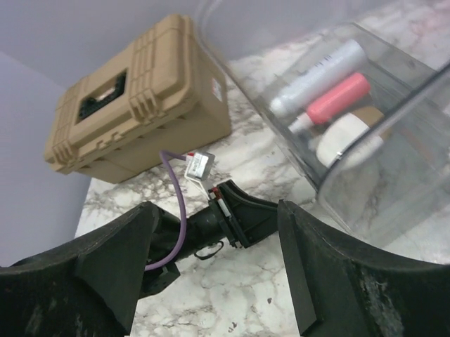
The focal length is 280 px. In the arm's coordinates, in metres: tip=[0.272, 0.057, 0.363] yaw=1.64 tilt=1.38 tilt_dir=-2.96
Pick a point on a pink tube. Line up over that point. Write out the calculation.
Pink tube: at (354, 88)
Spot straight below the gripper: (347, 273)
Error right in the image ≈ 0.081 m
Error up in the image ≈ 0.216 m
Image right, in the arm's axes = (cos(yaw), sin(yaw)) = (cos(1.64), sin(1.64)) = (-0.069, 0.998)
Image up, in the arm's axes = (-sin(yaw), cos(yaw)) = (-0.998, -0.069)
Move = error right · image right + error up · image up = 0.081 · (-0.069, 0.998) + 0.216 · (-0.998, -0.069) = (-0.221, 0.066) m
New position = tip + move = (0.272, 0.057) + (-0.221, 0.066) = (0.051, 0.123) m
Length of the move = √((-0.221)² + 0.066²) = 0.231 m
Lined up before the move (within 0.02 m)? 0.231 ≥ 0.02, so no
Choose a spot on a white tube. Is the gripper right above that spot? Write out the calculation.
White tube: at (344, 61)
Spot straight below the gripper: (347, 273)
Error right in the image ≈ 0.080 m
Error up in the image ≈ 0.254 m
Image right, in the arm's axes = (cos(yaw), sin(yaw)) = (cos(1.64), sin(1.64)) = (-0.069, 0.998)
Image up, in the arm's axes = (-sin(yaw), cos(yaw)) = (-0.998, -0.069)
Move = error right · image right + error up · image up = 0.080 · (-0.069, 0.998) + 0.254 · (-0.998, -0.069) = (-0.259, 0.062) m
New position = tip + move = (0.272, 0.057) + (-0.259, 0.062) = (0.013, 0.119) m
Length of the move = √((-0.259)² + 0.062²) = 0.266 m
Lined up (within 0.02 m)? 0.266 ≥ 0.02, so no
